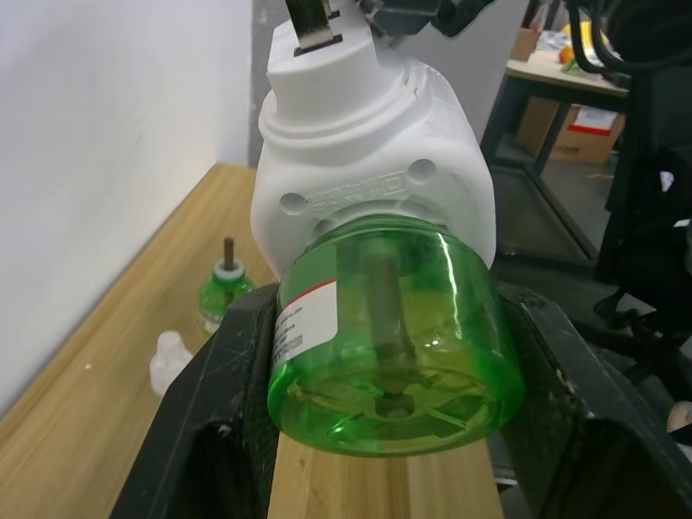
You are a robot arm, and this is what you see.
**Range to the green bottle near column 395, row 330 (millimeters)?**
62

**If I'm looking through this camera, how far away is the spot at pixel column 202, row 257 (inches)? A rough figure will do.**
16

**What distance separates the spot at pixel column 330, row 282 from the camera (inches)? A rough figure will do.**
3

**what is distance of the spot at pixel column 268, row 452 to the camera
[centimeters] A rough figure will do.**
7

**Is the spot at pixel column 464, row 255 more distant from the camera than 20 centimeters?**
No

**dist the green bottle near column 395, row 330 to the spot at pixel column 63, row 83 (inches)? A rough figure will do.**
12

